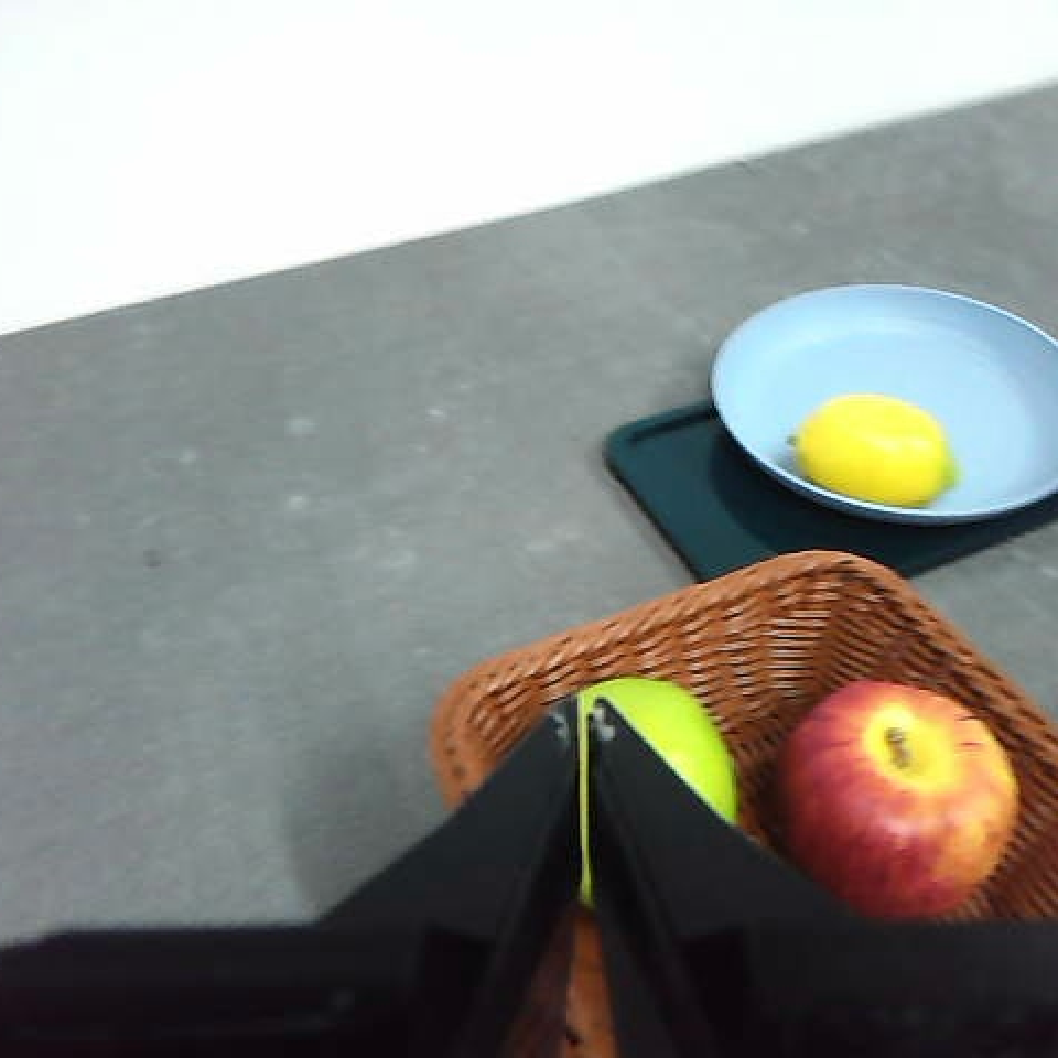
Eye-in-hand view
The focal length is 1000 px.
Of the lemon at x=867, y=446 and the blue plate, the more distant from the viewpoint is the blue plate.
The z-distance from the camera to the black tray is 528mm.
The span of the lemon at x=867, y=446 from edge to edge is 73mm.
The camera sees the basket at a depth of 413mm.
